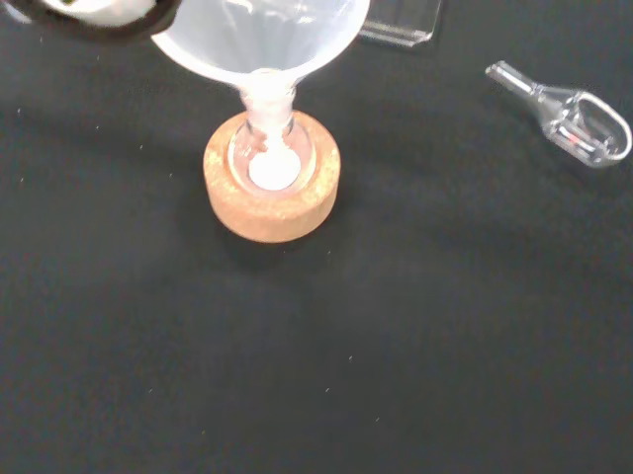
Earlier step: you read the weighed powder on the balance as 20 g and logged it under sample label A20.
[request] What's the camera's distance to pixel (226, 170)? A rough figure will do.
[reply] Roughly 346 mm.
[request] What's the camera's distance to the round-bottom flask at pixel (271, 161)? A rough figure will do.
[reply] Roughly 335 mm.
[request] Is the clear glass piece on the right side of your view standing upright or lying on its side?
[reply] It is lying on its side.
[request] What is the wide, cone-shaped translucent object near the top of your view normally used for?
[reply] It is a funnel, used to guide material into a narrow opening.
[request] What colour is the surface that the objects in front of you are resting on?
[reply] The surface is black or very dark grey.
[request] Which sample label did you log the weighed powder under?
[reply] A20
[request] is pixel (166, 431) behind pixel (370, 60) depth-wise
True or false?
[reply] False.
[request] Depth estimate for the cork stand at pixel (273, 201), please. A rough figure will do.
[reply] Roughly 337 mm.
